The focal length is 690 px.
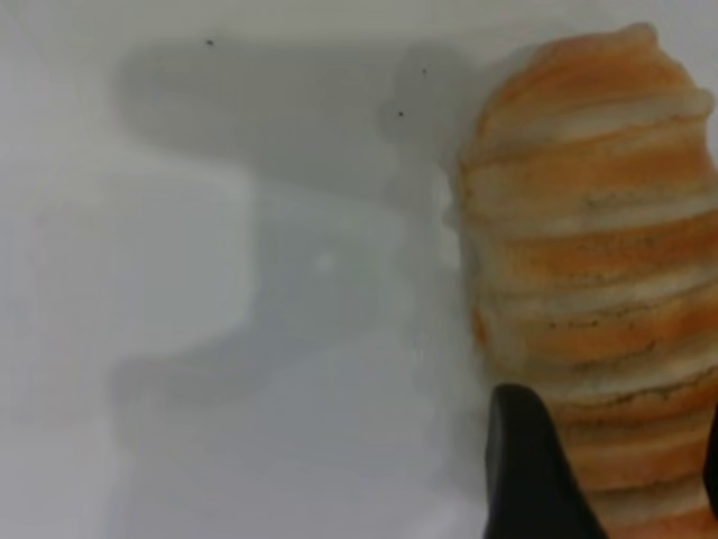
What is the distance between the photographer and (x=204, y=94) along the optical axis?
179mm

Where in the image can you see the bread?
[589, 225]

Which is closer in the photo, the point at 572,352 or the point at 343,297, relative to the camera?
the point at 572,352

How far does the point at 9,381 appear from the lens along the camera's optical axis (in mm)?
179

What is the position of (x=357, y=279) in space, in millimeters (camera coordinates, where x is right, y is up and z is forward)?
(-3, 0, 191)

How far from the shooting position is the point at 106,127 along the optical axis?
0.176 m

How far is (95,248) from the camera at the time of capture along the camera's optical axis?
7.05 inches

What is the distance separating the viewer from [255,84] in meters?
0.181

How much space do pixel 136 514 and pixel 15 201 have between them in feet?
0.291

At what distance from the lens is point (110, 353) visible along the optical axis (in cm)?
18.3

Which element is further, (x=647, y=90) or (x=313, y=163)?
(x=313, y=163)

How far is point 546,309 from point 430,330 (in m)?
0.042

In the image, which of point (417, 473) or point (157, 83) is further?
point (417, 473)

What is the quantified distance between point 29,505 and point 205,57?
0.127m

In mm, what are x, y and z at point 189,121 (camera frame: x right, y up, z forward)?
(-46, 41, 179)

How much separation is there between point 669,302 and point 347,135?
0.091 m

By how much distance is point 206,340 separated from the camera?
0.611 feet

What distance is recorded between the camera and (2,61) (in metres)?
0.171
